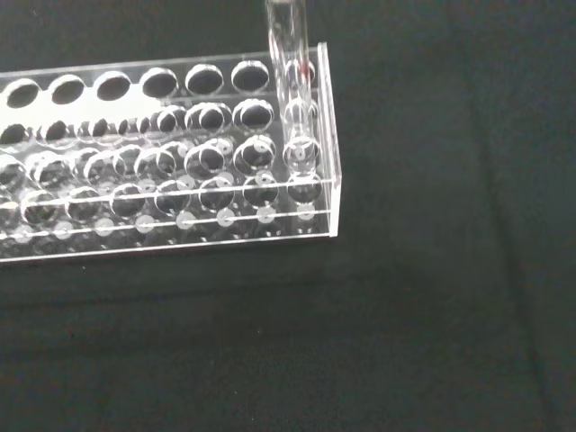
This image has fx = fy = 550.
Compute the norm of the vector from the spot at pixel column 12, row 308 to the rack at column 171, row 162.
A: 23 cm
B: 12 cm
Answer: B
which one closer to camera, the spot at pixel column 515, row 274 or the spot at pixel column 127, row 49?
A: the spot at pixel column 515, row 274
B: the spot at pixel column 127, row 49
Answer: A
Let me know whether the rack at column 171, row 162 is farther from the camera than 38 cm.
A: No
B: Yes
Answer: A
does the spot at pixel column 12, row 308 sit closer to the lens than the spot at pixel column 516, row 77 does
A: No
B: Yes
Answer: B
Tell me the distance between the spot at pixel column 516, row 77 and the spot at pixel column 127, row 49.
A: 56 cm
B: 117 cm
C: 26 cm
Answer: C
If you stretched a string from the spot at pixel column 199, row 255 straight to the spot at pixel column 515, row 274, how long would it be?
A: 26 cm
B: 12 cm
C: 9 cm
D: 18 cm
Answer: D
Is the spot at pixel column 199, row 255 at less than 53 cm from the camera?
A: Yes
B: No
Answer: A
